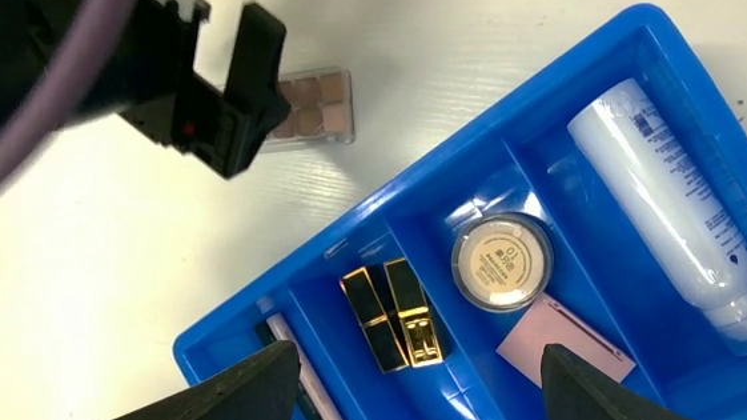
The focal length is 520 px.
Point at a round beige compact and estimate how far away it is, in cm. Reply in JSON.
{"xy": [502, 260], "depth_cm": 32.1}
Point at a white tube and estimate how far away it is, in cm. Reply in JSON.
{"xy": [679, 211], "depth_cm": 27.0}
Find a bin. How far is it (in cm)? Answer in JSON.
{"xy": [639, 38], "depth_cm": 24.3}
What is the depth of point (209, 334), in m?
0.338
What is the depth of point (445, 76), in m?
0.345
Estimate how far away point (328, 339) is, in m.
0.343
